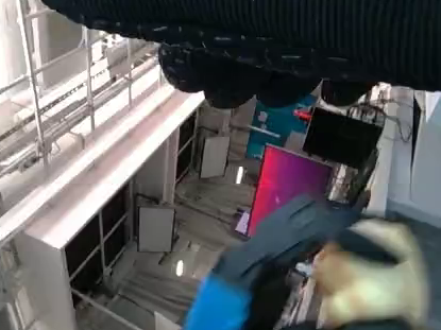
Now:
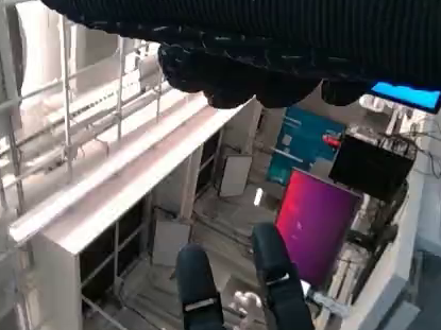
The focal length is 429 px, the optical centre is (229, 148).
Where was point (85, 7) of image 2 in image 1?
on the gripper
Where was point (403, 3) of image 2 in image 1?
on the gripper
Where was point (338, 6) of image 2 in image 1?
on the gripper
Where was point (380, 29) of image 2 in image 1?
on the gripper
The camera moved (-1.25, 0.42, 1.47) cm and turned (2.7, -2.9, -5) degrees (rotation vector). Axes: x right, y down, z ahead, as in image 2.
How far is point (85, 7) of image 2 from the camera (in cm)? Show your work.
In image 1: it moves with the camera, so can't triangulate
Estimated depth: about 7.5 cm
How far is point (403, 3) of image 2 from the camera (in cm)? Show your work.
In image 1: it moves with the camera, so can't triangulate
Estimated depth: about 5.6 cm
